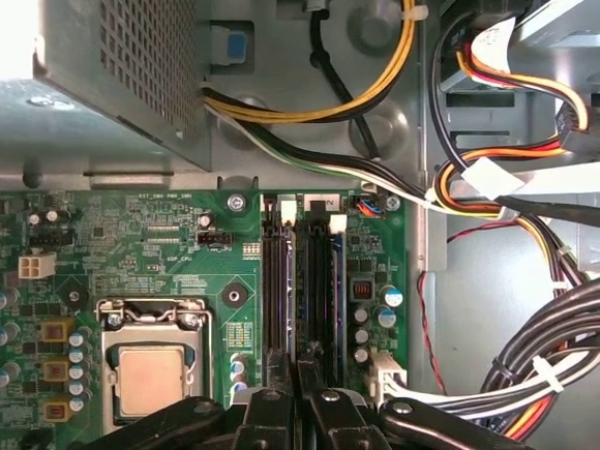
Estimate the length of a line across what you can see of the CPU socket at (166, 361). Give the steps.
Real span ≈ 5.0 cm
Opposite edges: (101, 366), (212, 359)
Span in the image = √((212 - 101)² + (366 - 359)²) = 111 px
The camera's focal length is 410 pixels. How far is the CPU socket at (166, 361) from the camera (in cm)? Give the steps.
Distance from the camera = focal length × real span / span in the image = 410 × 5.0 / 111 = 18.5 cm
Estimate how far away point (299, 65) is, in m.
0.200
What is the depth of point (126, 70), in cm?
8.2
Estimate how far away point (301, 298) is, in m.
0.179
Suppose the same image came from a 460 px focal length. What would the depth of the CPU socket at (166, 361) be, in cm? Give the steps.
Distance from the camera = focal length × real span / span in the image = 460 × 5.0 / 111 = 20.7 cm
